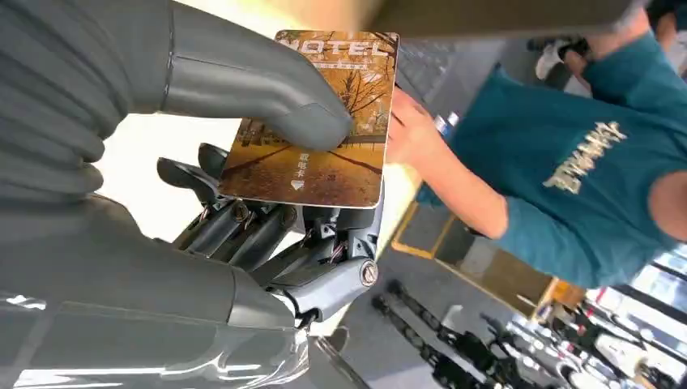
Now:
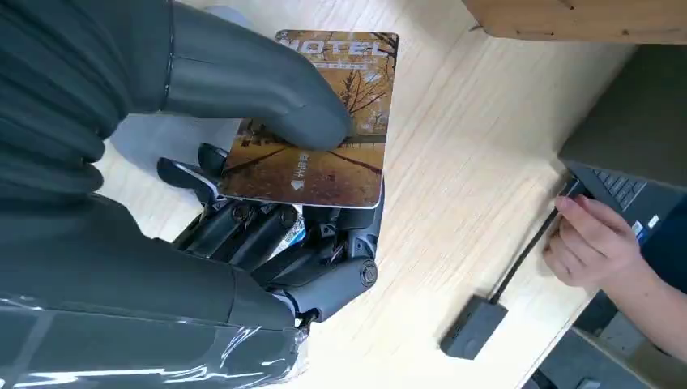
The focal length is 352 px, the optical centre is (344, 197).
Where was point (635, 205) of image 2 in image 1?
[437, 100]
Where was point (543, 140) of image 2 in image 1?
[349, 25]
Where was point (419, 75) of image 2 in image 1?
out of view
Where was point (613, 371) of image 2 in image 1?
[470, 293]
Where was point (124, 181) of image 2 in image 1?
out of view
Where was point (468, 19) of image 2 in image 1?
out of view
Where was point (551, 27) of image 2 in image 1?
out of view
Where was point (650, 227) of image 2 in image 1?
[453, 124]
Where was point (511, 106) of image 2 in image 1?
out of view
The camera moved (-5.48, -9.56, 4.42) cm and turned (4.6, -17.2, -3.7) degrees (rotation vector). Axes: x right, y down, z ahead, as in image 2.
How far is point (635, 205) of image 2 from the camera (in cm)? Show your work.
In image 1: (437, 100)
Lens distortion: small
Without the rotation = (437, 100) rotated by (-4.6, 17.2, 3.7) degrees = (567, 129)
Disparity in y = 129 − 205 = -76 px
Pixels from centre = 129 − 197 = -68 px
Depth = (focal length × move down − pixels from centre × move ahead) ÷ disparity = (352 × (-9.56) − (-68) × 4.42) ÷ (-76) = (-3365.12 − (-300.56)) ÷ (-76) = -3064.56 ÷ (-76) = 40.3 cm
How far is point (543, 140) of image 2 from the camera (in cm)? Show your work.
In image 1: (349, 25)
Lens distortion: small
Without the rotation = (349, 25) rotated by (-4.6, 17.2, 3.7) degrees = (467, 55)
Disparity in y = 55 − 140 = -85 px
Pixels from centre = 55 − 197 = -142 px
Depth = (focal length × move down − pixels from centre × move ahead) ÷ disparity = (352 × (-9.56) − (-142) × 4.42) ÷ (-85) = (-3365.12 − (-627.64)) ÷ (-85) = -2737.48 ÷ (-85) = 32.2 cm
